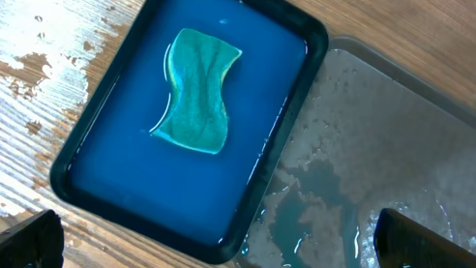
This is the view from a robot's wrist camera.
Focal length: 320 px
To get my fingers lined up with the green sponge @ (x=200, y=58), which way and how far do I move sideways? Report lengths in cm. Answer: left 1.8
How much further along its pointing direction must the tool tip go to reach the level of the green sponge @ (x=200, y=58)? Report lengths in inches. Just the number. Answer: 9.1
